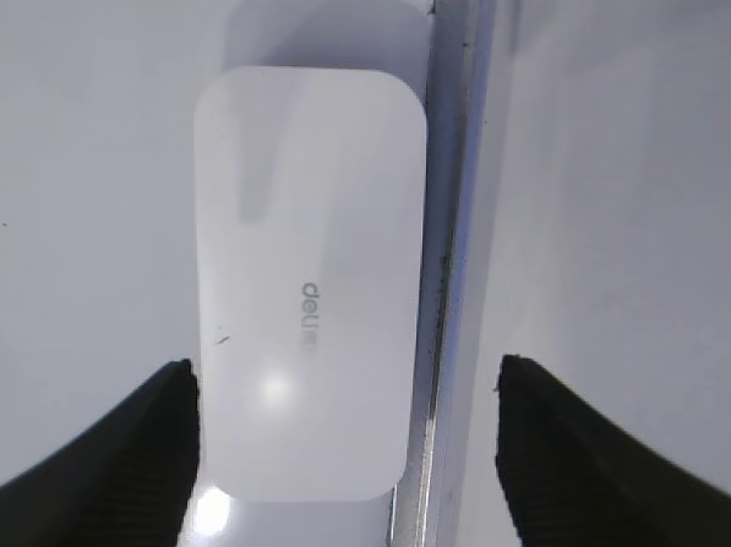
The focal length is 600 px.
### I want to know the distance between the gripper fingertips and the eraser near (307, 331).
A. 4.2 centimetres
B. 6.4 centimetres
B

